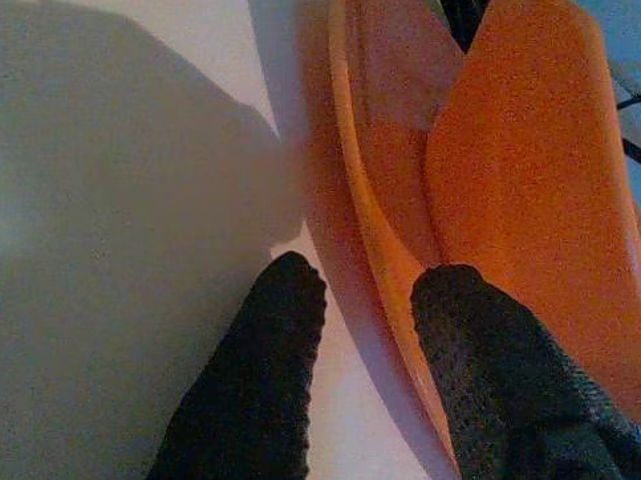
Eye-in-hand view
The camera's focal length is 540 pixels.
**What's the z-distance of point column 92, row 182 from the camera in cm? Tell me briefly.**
8.2 cm or so.

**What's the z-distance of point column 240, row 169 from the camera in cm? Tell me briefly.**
11.0 cm or so.

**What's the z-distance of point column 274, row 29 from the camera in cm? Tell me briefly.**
14.0 cm or so.

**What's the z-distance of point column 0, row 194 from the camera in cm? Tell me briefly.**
7.1 cm or so.

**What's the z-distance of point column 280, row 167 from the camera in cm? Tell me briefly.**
12.2 cm or so.

